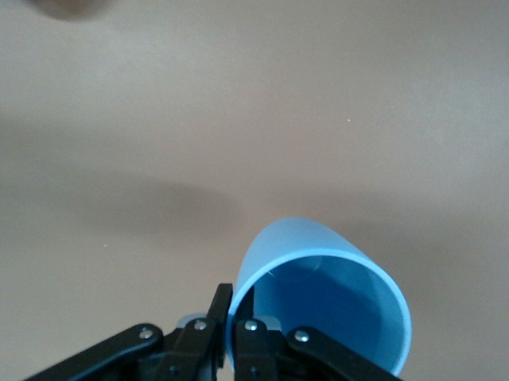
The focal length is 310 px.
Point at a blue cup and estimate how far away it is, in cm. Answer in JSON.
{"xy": [312, 278], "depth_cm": 22.8}
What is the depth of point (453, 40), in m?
0.320
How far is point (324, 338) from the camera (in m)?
0.108
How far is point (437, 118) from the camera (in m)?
0.340
